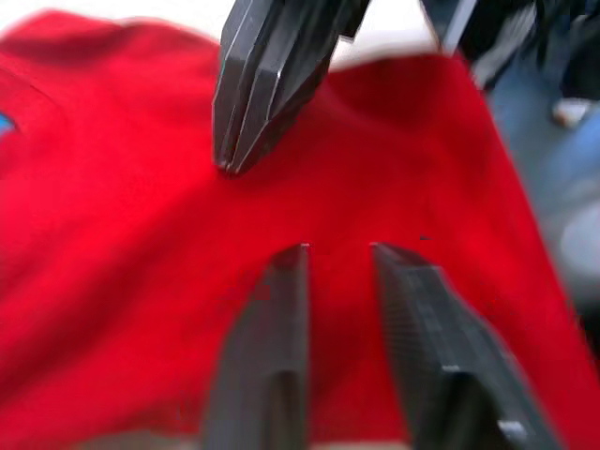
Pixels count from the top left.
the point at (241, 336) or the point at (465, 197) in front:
the point at (241, 336)
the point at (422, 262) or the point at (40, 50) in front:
the point at (422, 262)
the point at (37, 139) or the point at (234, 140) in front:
the point at (234, 140)
